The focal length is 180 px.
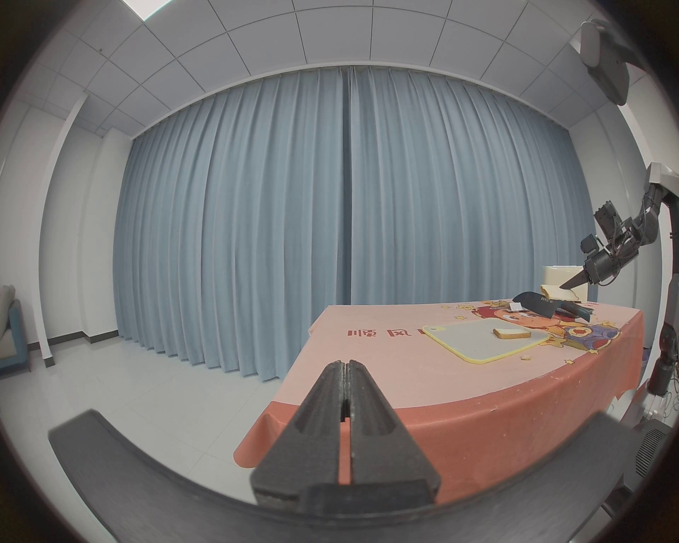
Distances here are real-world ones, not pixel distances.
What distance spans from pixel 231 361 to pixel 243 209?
1247 mm

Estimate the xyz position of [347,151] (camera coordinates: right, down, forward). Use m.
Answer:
(0.070, -0.899, 1.221)

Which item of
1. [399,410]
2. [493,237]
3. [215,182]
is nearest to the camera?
[399,410]

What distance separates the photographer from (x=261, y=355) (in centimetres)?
126.6

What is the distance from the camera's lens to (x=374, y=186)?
1.211 m

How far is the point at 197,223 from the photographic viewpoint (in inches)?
51.73

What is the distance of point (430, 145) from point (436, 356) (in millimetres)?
1515

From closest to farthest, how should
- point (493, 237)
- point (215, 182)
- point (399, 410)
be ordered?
point (399, 410)
point (493, 237)
point (215, 182)

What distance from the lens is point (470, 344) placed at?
291 millimetres

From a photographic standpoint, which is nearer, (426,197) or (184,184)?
(426,197)

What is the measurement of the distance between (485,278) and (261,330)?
171.0cm

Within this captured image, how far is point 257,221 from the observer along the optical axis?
1.261 meters

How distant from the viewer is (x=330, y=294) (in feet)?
3.973

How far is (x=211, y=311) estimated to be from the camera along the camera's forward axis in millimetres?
1315

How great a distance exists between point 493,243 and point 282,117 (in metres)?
2.019

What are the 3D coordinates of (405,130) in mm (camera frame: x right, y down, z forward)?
(523, -1105, 1172)

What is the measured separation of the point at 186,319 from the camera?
1325 millimetres

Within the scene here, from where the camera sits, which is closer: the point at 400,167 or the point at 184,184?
the point at 400,167

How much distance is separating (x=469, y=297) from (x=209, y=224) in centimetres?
213.0

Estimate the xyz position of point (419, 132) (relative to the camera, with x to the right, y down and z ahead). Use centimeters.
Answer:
(64.8, -111.7, 117.6)

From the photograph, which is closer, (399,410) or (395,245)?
(399,410)

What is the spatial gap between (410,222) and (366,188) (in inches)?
15.18

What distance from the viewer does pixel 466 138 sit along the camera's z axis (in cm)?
112.1
